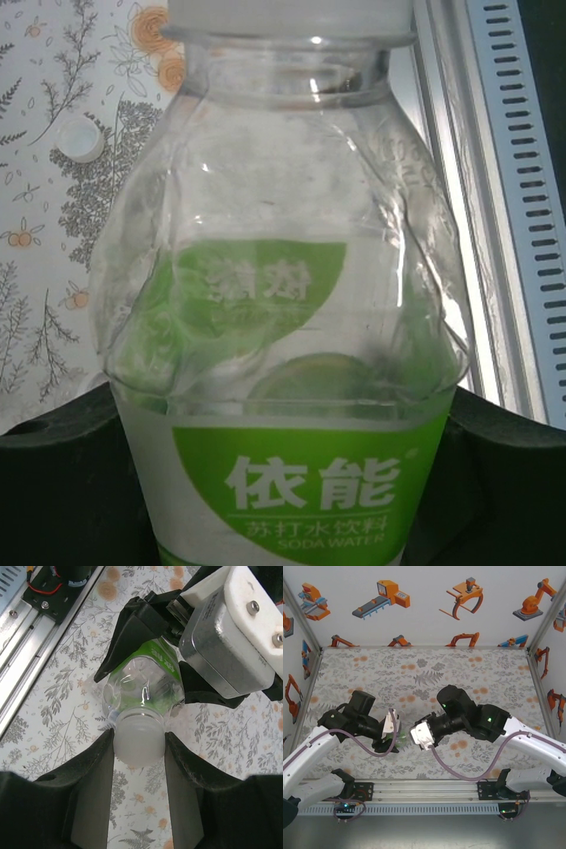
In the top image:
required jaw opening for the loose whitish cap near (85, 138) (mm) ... 34
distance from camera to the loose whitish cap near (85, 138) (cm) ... 33
